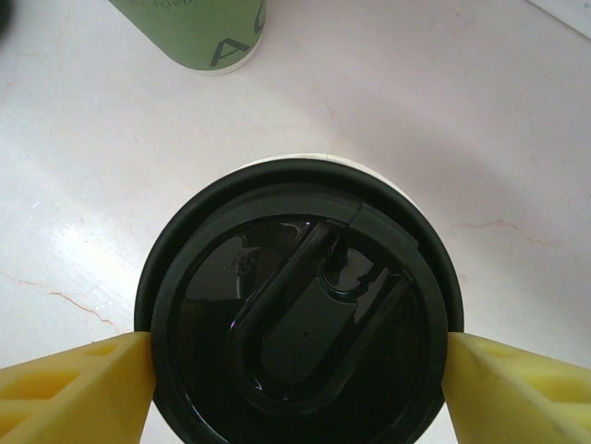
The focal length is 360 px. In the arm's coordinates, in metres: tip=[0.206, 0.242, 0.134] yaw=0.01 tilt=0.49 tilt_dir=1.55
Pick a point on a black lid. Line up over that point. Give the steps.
Black lid: at (298, 302)
Going straight down, the gripper lands at: (298, 351)
Error right in the image ≈ -0.001 m
Error up in the image ≈ 0.015 m
Image right, in the arm's axes = (cos(yaw), sin(yaw)) = (cos(0.01), sin(0.01)) = (1.000, 0.010)
Image up, in the arm's axes = (-sin(yaw), cos(yaw)) = (-0.010, 1.000)
Move = error right × image right + error up × image up = -0.001 × (1.000, 0.010) + 0.015 × (-0.010, 1.000) = (-0.001, 0.015) m
New position = tip + move = (0.206, 0.242) + (-0.001, 0.015) = (0.205, 0.257) m
Length of the move = √((-0.001)² + 0.015²) = 0.015 m
Already lined up (within 0.02 m)? 0.015 < 0.02, so yes
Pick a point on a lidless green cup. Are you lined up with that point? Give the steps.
Lidless green cup: at (210, 36)
Going straight down, the gripper lands at: (298, 351)
Error right in the image ≈ -0.039 m
Error up in the image ≈ 0.117 m
Image right, in the arm's axes = (cos(yaw), sin(yaw)) = (cos(0.01), sin(0.01)) = (1.000, 0.010)
Image up, in the arm's axes = (-sin(yaw), cos(yaw)) = (-0.010, 1.000)
Move = error right × image right + error up × image up = -0.039 × (1.000, 0.010) + 0.117 × (-0.010, 1.000) = (-0.040, 0.117) m
New position = tip + move = (0.206, 0.242) + (-0.040, 0.117) = (0.166, 0.359) m
Length of the move = √((-0.040)² + 0.117²) = 0.124 m
Lined up (within 0.02 m)? 0.124 ≥ 0.02, so no
